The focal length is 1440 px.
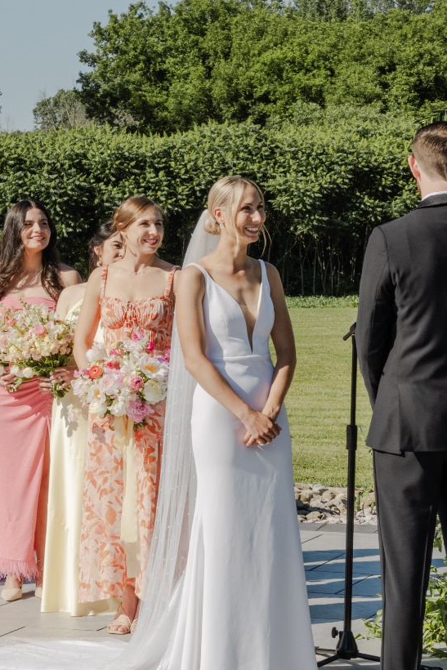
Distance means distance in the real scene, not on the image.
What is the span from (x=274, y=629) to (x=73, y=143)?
26641 millimetres

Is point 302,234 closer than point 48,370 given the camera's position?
No

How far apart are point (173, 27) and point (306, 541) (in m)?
55.6

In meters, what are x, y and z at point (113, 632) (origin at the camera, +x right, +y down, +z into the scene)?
(-0.53, 1.45, 7.09)

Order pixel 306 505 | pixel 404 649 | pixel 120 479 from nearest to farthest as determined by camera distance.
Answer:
pixel 404 649
pixel 120 479
pixel 306 505

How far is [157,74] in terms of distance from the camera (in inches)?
2455

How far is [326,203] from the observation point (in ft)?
102

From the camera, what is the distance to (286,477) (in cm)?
605

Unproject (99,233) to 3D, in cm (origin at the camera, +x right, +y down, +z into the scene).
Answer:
(-69, -57, 803)

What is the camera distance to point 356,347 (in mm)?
5179

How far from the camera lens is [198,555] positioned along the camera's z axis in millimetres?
5951

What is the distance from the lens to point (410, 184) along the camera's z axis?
30.9 metres

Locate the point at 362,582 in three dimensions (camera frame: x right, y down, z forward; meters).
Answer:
(0.79, 1.41, 8.19)

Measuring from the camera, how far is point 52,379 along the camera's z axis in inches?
294

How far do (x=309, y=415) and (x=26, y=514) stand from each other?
801 cm

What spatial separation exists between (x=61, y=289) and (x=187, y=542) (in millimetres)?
2173

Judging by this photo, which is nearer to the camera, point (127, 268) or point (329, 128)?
point (127, 268)

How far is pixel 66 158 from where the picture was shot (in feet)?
102

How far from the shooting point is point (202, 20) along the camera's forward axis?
6453cm

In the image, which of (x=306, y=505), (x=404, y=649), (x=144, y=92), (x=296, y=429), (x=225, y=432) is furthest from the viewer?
(x=144, y=92)

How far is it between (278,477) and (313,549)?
3.26m

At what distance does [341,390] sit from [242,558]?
12045mm
